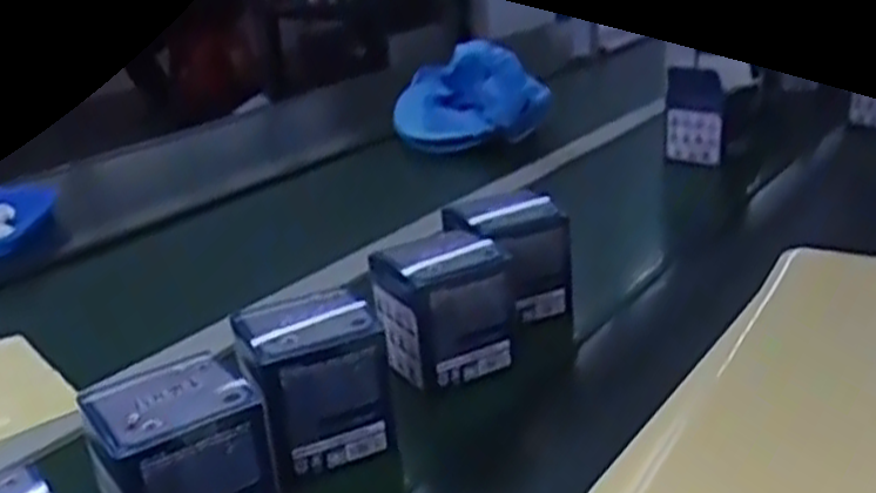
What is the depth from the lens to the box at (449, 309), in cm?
67.8
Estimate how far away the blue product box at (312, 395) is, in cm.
59.8
